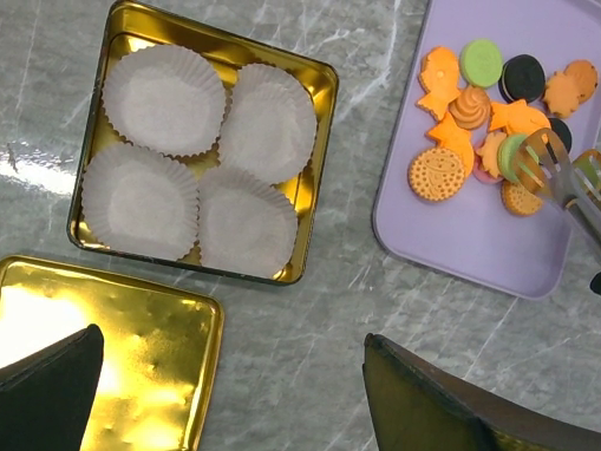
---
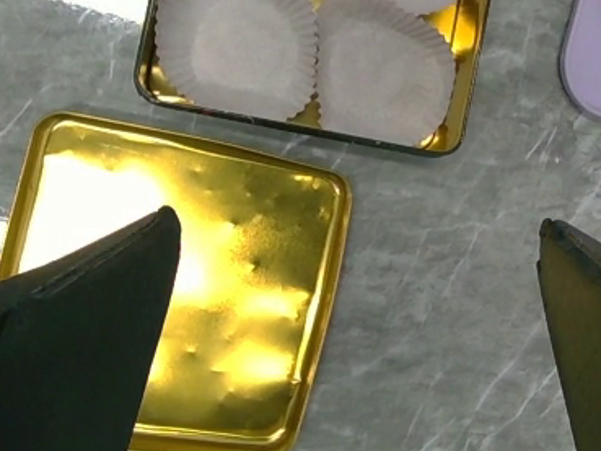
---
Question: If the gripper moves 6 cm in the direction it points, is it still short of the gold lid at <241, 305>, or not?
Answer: Yes.

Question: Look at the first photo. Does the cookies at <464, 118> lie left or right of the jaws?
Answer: Relative to my fingers, the cookies at <464, 118> is on my right.

